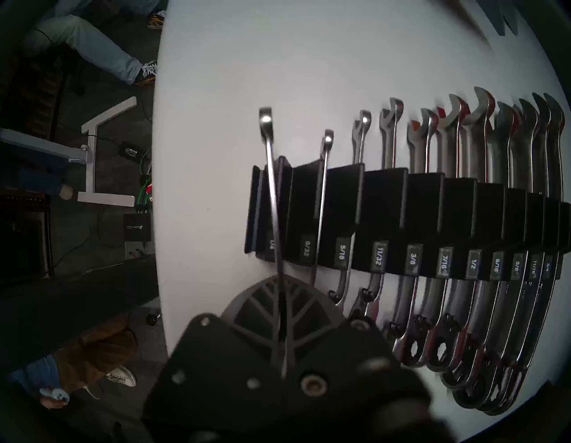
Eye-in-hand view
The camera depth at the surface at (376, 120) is 0.132 m.
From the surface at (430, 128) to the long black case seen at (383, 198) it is 0.059 m.
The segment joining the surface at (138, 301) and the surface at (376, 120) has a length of 0.508 m.
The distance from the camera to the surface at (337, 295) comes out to 0.127 m.
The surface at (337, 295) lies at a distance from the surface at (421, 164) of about 0.093 m.
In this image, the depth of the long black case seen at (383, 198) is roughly 0.104 m.
